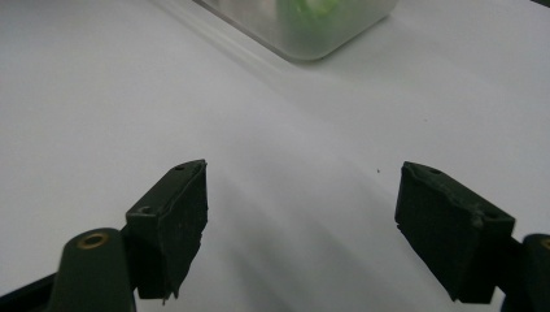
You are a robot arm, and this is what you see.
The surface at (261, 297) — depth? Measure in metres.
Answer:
0.110 m
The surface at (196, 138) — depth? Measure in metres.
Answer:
0.153 m
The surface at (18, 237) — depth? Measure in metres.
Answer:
0.118 m
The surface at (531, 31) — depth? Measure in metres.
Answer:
0.251 m
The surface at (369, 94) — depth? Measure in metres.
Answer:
0.185 m
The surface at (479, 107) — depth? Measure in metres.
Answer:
0.187 m
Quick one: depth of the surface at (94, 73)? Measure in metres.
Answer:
0.178 m
